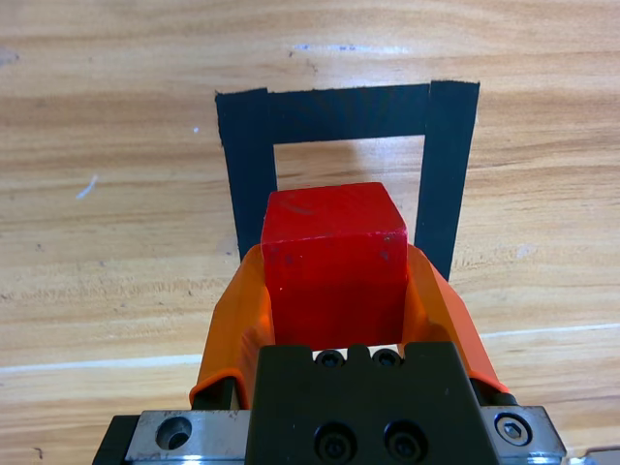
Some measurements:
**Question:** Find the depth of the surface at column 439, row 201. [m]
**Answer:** 0.170 m.

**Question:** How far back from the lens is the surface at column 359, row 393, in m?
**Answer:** 0.070 m.

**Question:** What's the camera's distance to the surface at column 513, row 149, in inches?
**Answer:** 6.3 in.

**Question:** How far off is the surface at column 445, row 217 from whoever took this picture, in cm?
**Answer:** 17.4 cm.

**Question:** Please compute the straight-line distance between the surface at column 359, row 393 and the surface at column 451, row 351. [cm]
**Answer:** 2.3 cm.

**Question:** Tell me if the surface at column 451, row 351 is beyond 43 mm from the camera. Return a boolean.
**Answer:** True

